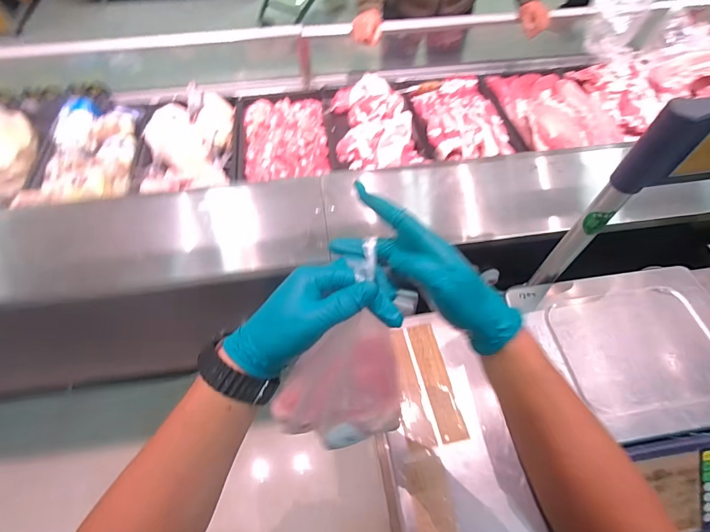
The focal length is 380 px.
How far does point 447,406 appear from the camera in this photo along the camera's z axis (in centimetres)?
67.7

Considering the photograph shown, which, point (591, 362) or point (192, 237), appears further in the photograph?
point (192, 237)

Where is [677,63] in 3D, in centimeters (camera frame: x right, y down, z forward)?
(114.4, -72.1, 136.4)

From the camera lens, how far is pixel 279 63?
5.639ft

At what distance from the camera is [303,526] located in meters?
1.237

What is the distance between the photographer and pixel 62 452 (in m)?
1.470

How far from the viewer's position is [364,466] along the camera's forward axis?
1.310m

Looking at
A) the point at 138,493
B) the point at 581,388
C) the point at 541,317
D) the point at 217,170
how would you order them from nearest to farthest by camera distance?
the point at 138,493, the point at 581,388, the point at 541,317, the point at 217,170

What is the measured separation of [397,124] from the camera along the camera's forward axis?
1.319m

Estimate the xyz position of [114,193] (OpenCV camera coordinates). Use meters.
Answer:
(-0.718, -0.216, 1.150)

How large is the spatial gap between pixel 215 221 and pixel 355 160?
0.528m

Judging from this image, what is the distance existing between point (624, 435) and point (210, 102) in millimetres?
1398

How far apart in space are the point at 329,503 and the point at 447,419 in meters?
0.833

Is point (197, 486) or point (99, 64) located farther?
point (99, 64)

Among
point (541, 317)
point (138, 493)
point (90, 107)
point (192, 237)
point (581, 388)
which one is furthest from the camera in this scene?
point (90, 107)

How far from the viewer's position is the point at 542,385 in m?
0.343

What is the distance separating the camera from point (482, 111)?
1321 millimetres

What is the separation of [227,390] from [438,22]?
1594 millimetres

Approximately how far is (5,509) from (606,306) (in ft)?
6.375

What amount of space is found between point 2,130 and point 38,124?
0.423 feet

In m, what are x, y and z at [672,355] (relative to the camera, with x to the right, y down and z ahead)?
(0.479, 0.135, 0.581)

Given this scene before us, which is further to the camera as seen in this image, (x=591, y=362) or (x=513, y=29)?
(x=513, y=29)

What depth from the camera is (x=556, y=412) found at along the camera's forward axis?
13.25 inches
